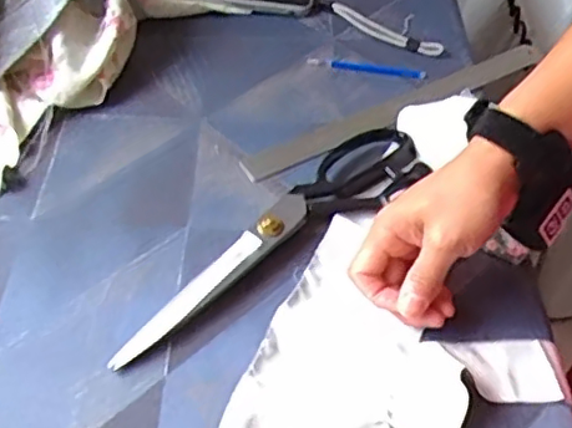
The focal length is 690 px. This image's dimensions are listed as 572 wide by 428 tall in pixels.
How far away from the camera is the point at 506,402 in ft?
1.475

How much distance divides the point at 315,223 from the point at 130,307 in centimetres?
15.1

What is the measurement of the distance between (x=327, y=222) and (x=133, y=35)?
27.6 centimetres

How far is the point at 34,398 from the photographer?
0.434m

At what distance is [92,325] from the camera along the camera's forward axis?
1.543ft

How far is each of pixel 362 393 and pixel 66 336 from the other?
0.651 ft

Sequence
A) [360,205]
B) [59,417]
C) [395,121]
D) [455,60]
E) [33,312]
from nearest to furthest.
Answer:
1. [59,417]
2. [33,312]
3. [360,205]
4. [395,121]
5. [455,60]

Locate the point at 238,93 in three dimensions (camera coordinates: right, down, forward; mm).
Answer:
(-44, -111, 634)

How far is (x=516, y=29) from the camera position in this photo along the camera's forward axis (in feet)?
3.704

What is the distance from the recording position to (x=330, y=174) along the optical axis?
576 millimetres

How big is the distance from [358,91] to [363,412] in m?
0.322

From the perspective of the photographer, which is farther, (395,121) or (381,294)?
(395,121)

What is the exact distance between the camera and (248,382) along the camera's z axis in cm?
43.8

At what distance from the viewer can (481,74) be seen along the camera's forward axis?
0.659m

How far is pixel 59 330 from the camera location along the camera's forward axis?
468 mm

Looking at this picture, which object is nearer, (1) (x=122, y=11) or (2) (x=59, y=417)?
(2) (x=59, y=417)

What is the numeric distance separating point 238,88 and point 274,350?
0.910 ft

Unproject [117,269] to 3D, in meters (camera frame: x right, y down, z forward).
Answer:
(-0.123, 0.041, 0.503)

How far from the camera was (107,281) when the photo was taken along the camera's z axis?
496 millimetres

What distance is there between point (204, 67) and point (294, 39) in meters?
0.098

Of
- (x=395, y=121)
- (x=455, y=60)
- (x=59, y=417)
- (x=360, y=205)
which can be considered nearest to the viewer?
(x=59, y=417)

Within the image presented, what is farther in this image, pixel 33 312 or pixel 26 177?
pixel 26 177

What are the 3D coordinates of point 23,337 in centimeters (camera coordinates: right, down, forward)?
(-17.8, 8.4, 46.3)
